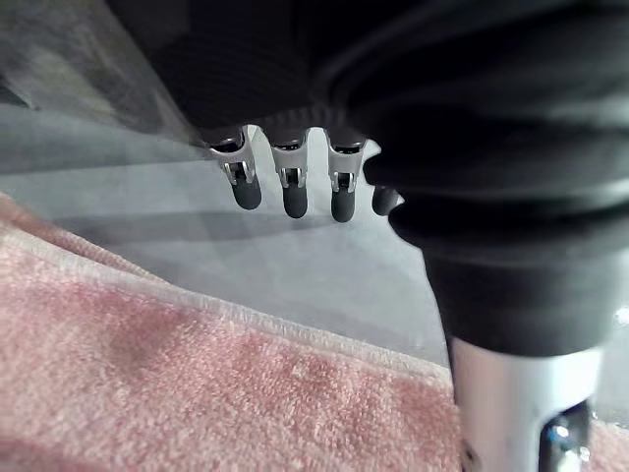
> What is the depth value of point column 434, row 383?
13.6 centimetres
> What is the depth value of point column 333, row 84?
6.1 centimetres
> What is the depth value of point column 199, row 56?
6.8 centimetres
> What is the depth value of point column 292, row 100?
7.7 centimetres
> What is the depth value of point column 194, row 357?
13.0 centimetres
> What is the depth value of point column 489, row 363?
5.8 centimetres
